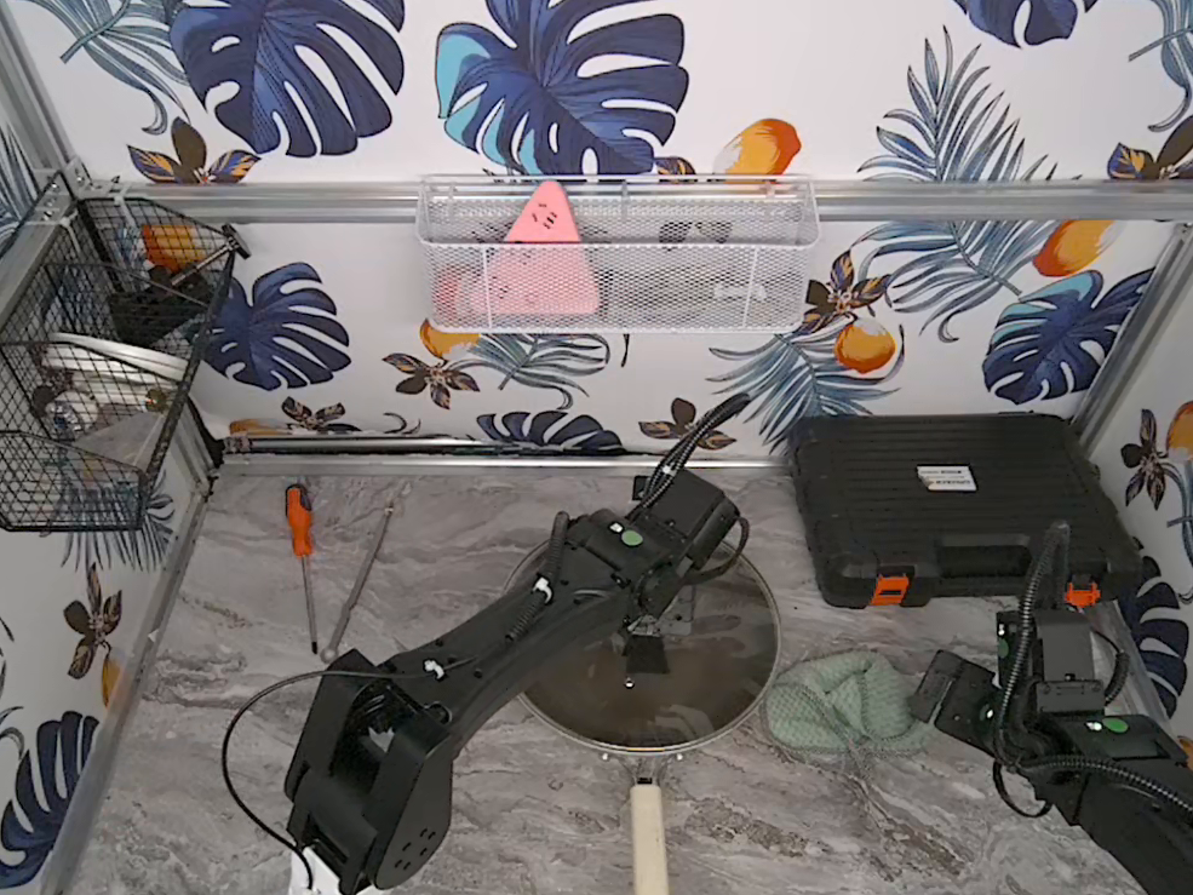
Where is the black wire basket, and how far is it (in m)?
(85, 348), 0.795 m
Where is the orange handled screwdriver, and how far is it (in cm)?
(298, 510), 116.8 cm
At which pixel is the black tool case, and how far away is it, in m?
(1038, 486), 1.126 m
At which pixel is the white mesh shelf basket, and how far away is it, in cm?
(743, 251), 86.5 cm
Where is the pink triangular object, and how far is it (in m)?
(543, 252), 0.942 m
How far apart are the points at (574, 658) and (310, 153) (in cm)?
62.9
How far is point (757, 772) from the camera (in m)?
0.957
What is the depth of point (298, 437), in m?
1.315
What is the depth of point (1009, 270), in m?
1.034
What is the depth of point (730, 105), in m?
0.887
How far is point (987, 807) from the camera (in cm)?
93.5
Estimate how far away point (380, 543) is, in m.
1.156
